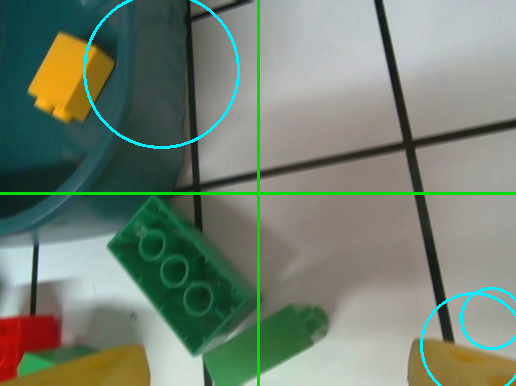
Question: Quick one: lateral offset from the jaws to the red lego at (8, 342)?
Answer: Left: 4.8 inches.

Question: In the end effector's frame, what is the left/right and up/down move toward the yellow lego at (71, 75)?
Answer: Left: 4.3 inches, up: 2.2 inches.

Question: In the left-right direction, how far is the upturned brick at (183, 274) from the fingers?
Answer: Left: 1.5 inches.

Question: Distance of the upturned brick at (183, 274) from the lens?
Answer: Approximately 6.3 inches.

